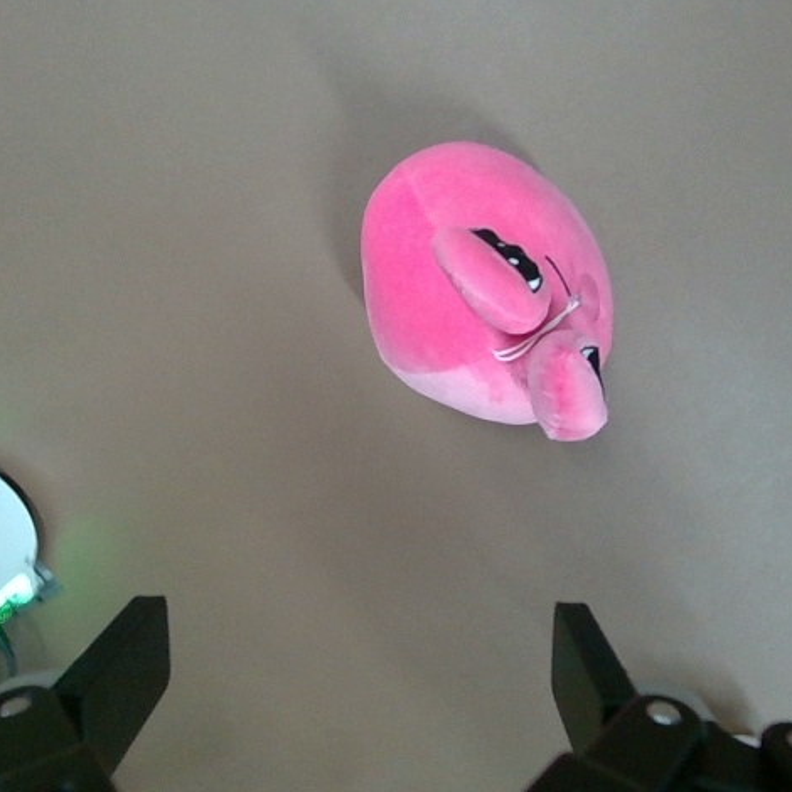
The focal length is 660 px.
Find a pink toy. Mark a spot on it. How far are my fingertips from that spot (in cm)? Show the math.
Where the fingertips would meet: at (361, 641), depth ≈ 16.4 cm
Pink toy: at (486, 270), depth ≈ 28.9 cm
Forward = object depth - fingertip depth = 28.9 - 16.4 = 12.5 cm
Right of the fingertips ≈ 4.7 cm
Down from the fingertips ≈ -11.7 cm
Straight-line distance = √(forward² + right² + down²) = √(12.5² + 4.7² + (-11.7)²) = 17.8 cm
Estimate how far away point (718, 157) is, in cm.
43.0
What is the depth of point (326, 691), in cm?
65.0
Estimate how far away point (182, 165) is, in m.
0.48
